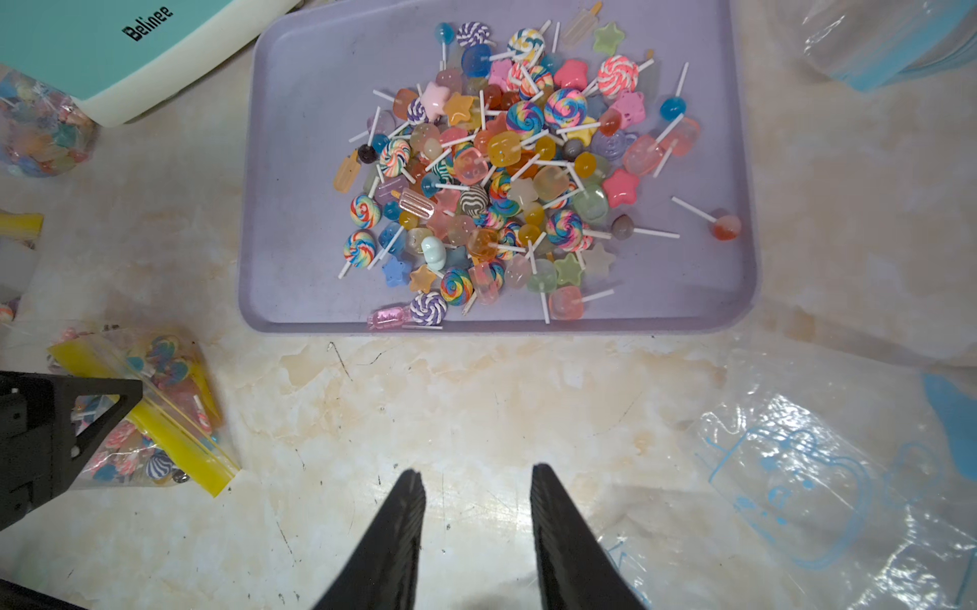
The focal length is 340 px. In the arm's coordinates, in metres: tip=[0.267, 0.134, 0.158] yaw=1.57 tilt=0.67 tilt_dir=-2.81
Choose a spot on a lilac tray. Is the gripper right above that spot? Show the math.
Lilac tray: at (296, 158)
Where the gripper would land: (532, 409)
Gap right in the picture ≈ -0.205 m
Gap up in the picture ≈ 0.197 m
Picture right, in the arm's axes = (cos(yaw), sin(yaw)) = (cos(1.57), sin(1.57)) = (0.001, 1.000)
Picture up, in the arm's axes = (-sin(yaw), cos(yaw)) = (-1.000, 0.001)
Move = gap right * picture right + gap up * picture up = -0.205 * (0.001, 1.000) + 0.197 * (-1.000, 0.001) = (-0.197, -0.205) m
New position = tip + move = (0.267, 0.134) + (-0.197, -0.205) = (0.070, -0.071) m
Length of the move = sqrt((-0.197)^2 + (-0.205)^2) = 0.284 m
Lined up (within 0.02 m)? 0.284 >= 0.02, so no
